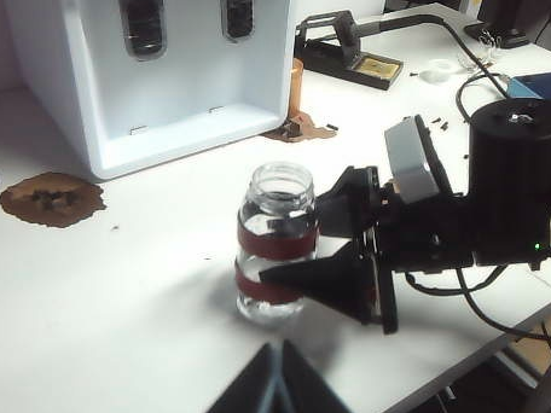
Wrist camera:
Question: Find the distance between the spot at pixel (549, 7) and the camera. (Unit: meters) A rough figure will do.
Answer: 1.71

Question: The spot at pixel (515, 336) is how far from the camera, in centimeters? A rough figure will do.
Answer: 48

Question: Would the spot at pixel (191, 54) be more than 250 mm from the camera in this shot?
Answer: Yes.

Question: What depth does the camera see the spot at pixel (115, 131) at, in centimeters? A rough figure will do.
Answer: 63

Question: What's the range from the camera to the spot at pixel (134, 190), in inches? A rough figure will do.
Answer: 23

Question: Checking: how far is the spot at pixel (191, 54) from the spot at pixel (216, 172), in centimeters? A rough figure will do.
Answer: 13

